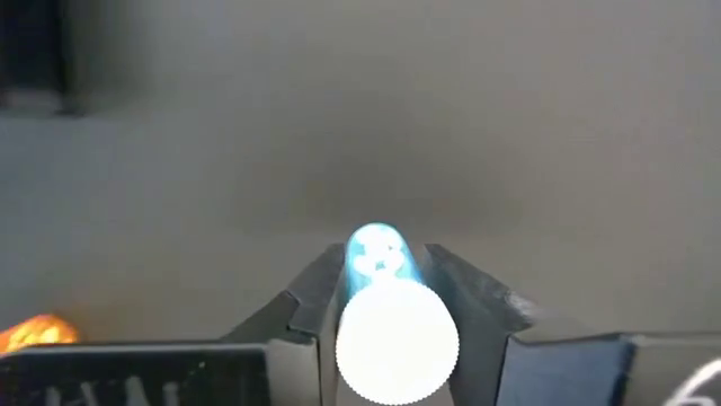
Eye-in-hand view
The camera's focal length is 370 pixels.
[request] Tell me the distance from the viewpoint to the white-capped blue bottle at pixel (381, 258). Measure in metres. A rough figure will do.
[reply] 0.11
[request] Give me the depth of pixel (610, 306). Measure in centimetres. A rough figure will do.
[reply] 18
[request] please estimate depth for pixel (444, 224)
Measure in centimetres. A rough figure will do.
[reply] 17
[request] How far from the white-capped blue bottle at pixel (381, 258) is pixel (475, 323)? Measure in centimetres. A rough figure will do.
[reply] 5
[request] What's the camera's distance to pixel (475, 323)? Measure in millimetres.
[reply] 71
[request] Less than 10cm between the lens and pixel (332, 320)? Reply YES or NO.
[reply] YES
